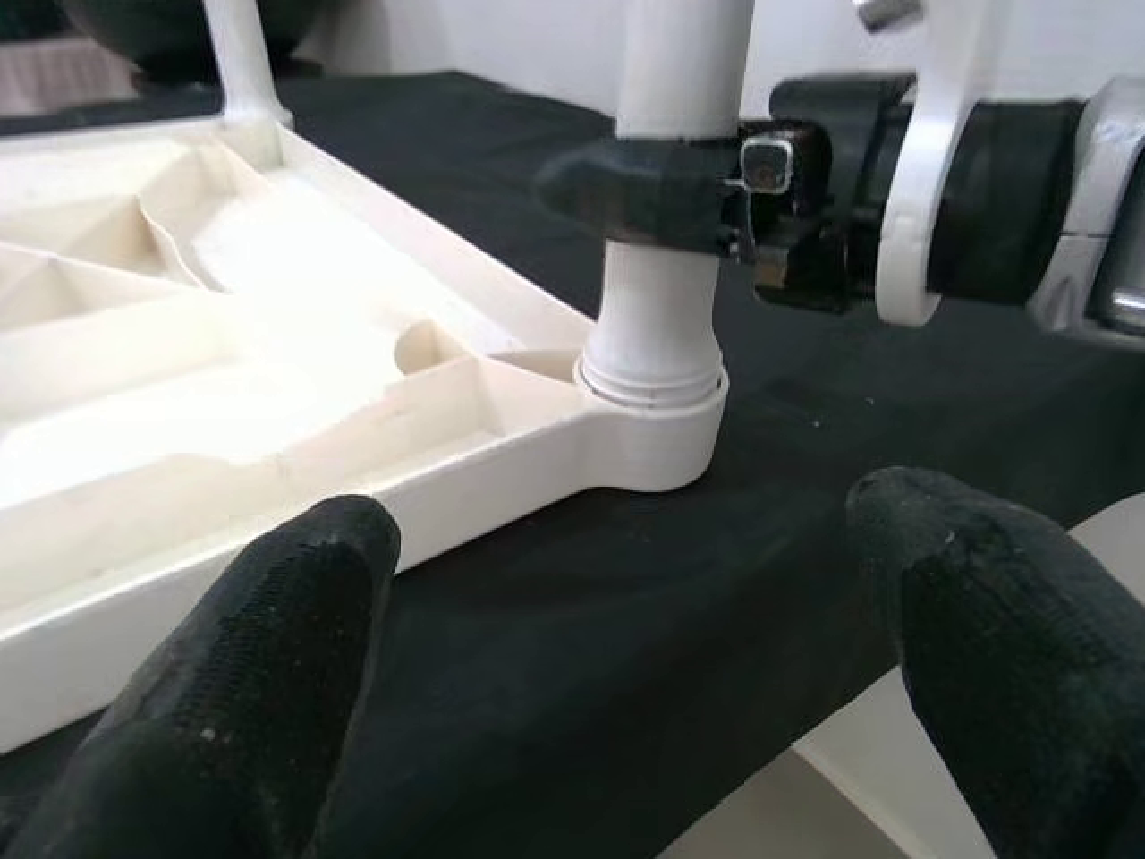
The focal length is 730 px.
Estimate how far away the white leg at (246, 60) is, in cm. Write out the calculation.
Actual size ≈ 3.8 cm
Opposite edges: (218, 66), (268, 57)
Size in the image = √((268 - 218)² + (66 - 57)²) = 51 px
Depth = focal length · actual size / size in the image = 730 · 3.8 / 51 = 54.4 cm
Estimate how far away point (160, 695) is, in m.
0.06
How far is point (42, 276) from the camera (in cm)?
33.7
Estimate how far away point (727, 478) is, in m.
0.29
